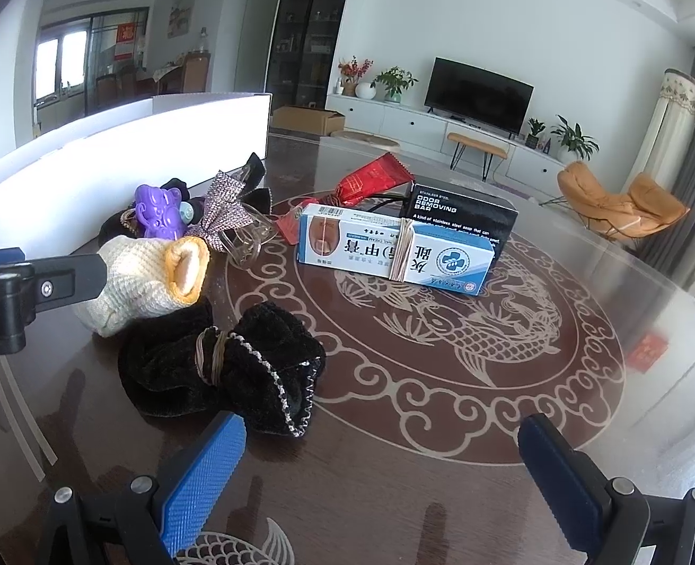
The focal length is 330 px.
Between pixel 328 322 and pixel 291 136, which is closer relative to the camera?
pixel 328 322

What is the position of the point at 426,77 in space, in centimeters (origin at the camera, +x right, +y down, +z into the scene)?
(67.2, -194.2, 256.7)

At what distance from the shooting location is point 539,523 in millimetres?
110

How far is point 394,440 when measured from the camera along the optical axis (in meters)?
0.151

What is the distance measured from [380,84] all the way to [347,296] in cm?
320.6

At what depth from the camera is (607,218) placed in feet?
4.604

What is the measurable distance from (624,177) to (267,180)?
3.157 metres

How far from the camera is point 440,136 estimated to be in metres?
2.627

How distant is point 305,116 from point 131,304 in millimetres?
3054

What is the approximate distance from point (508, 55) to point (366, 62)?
4.436 feet

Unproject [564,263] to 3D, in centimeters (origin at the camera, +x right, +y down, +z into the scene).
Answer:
(27.3, -3.2, 35.0)

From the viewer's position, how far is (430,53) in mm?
2430

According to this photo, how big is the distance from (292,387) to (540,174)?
2.958m

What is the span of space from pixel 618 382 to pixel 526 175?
277.7 cm

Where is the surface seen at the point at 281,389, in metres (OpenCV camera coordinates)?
(-0.025, 0.038, 0.114)

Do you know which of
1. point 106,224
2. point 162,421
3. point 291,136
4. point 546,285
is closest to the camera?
point 162,421

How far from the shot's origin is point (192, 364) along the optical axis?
0.125 meters

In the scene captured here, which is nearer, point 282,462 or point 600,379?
point 282,462

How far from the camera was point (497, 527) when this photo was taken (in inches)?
4.39

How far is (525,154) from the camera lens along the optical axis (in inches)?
92.32

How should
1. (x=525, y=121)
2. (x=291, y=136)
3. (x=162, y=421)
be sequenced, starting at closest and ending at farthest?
(x=162, y=421) → (x=291, y=136) → (x=525, y=121)

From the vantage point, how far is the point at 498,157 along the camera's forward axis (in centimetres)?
246.7

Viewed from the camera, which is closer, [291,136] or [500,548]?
[500,548]
